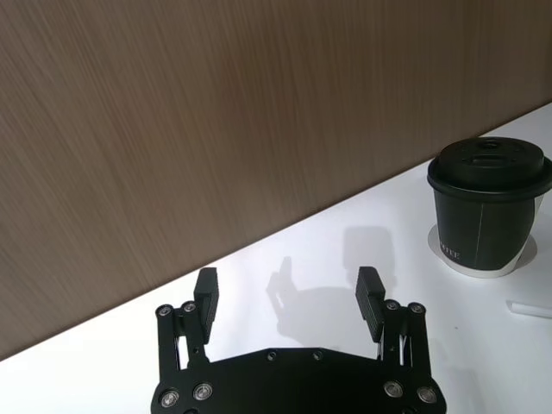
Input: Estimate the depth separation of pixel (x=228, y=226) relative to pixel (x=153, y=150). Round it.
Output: About 7 cm.
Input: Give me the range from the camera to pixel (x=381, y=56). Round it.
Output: About 41 cm.
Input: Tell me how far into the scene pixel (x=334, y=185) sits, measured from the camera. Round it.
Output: About 46 cm.
